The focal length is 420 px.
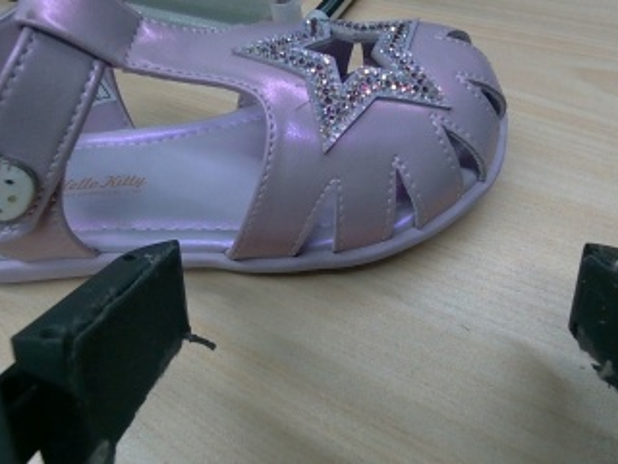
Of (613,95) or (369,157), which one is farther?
(613,95)

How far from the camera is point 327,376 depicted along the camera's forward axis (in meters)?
0.108

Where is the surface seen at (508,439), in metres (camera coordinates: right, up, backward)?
(0.046, -0.048, -0.094)

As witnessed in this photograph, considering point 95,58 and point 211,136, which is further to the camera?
point 211,136

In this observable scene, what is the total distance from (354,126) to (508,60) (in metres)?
0.108

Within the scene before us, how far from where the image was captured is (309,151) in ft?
0.319

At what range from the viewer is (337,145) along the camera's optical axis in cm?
9.7

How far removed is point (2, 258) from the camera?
4.86 inches

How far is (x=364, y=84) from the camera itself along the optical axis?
10.0 cm

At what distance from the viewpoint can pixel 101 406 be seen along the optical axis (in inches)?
2.49

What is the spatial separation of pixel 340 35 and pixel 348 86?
0.018m

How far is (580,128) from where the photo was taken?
0.464 feet

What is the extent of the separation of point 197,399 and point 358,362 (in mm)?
42

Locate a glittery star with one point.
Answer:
[356,66]

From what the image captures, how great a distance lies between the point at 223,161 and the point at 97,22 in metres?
0.050

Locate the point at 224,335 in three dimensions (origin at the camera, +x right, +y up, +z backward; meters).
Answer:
(-0.023, -0.029, -0.119)

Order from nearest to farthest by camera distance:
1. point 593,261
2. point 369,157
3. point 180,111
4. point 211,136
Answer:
point 593,261
point 369,157
point 211,136
point 180,111

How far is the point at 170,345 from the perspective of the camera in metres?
0.082
